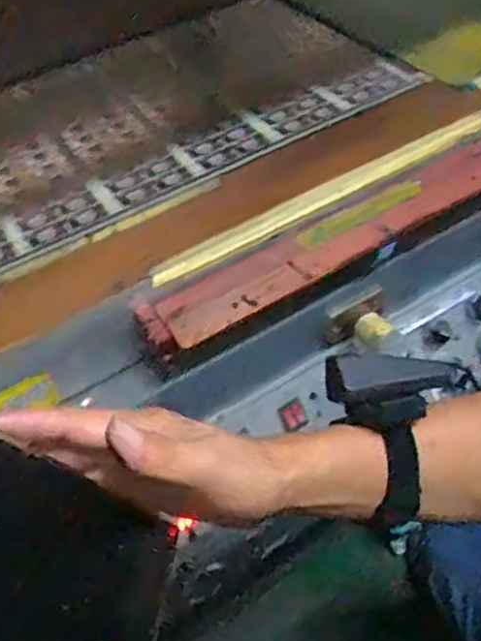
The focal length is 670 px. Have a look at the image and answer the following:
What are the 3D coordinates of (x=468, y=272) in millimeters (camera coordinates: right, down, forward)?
(242, -51, 700)

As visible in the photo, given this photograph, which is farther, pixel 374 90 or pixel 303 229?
pixel 374 90

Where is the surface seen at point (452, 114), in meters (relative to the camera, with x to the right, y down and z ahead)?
(0.230, -0.224, 0.714)

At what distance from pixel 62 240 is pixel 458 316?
40.4 cm

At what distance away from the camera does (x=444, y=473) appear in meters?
0.40

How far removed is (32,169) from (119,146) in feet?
0.28

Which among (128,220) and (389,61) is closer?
(128,220)

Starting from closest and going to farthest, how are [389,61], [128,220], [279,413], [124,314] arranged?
[124,314], [128,220], [279,413], [389,61]

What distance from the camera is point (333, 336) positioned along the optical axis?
62.9 centimetres

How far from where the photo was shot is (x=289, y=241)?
0.56 m

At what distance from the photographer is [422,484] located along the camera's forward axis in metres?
0.40

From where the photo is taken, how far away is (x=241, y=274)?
0.54 meters

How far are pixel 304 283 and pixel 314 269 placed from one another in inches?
0.66

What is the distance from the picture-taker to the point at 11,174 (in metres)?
0.64

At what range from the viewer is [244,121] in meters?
0.66

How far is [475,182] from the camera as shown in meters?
0.61

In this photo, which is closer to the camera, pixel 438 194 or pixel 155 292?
pixel 155 292

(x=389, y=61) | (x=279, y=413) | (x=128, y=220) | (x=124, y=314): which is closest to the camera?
(x=124, y=314)

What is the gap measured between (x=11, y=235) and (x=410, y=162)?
1.184ft

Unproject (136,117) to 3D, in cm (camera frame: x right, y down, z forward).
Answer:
(-10.6, -20.7, 67.9)

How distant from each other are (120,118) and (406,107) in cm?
29.5

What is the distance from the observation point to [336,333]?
62.8cm

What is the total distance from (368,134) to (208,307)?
29.7cm
